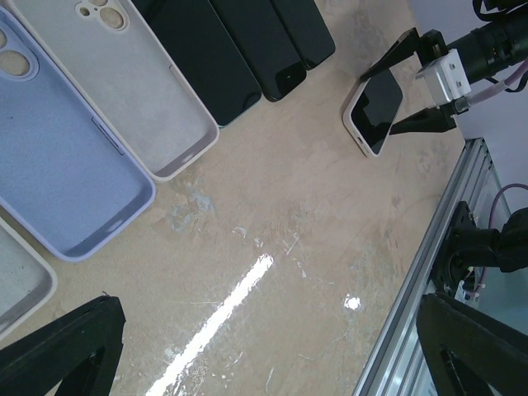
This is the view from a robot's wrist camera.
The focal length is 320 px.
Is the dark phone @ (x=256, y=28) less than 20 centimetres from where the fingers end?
no
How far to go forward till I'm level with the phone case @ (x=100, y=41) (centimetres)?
approx. 18.0 centimetres
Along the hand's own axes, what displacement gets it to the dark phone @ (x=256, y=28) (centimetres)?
left: 1.3 centimetres, then up: 8.7 centimetres, then forward: 28.7 centimetres
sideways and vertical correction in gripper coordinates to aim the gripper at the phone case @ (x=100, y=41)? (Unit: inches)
left: 4.7 inches, then up: 2.9 inches
